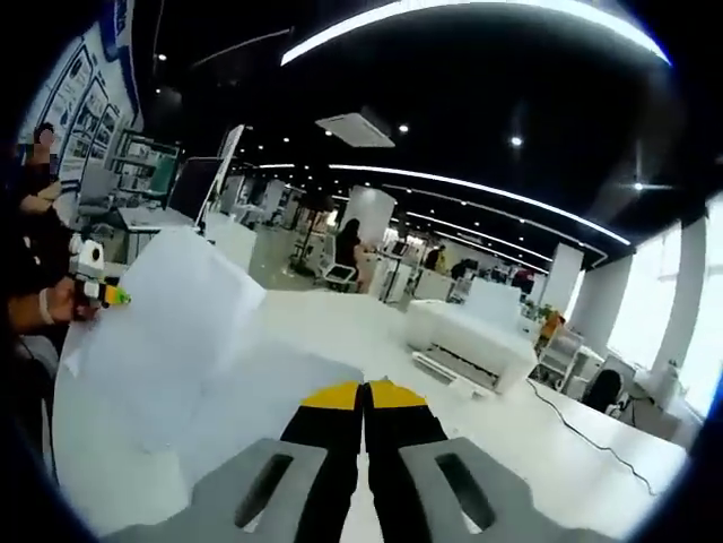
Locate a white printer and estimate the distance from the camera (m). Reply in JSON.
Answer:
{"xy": [469, 339], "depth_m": 0.623}

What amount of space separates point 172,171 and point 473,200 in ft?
17.25

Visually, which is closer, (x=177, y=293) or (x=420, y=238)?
(x=177, y=293)

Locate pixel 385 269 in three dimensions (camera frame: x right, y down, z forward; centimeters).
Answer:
(38.2, -8.1, 389.2)

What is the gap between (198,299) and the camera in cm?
30.1

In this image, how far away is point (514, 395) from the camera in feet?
1.84

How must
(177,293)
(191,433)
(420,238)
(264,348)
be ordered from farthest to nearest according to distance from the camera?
(420,238) > (264,348) > (177,293) > (191,433)

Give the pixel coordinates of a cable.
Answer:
(576, 431)

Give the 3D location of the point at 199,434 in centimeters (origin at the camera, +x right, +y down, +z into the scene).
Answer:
(-20.1, 19.8, 19.0)

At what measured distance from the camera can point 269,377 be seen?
0.37 metres

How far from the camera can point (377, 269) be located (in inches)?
146.75

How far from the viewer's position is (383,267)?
3.80m

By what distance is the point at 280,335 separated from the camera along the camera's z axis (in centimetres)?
53.5

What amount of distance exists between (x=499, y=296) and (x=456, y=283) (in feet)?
15.73

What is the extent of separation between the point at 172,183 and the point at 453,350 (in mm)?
1778

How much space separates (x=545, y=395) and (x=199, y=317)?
1.02 m

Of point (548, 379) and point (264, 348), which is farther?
point (548, 379)

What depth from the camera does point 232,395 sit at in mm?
288

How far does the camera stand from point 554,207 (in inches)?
111.64

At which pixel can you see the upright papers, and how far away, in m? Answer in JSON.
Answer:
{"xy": [170, 317], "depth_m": 0.272}
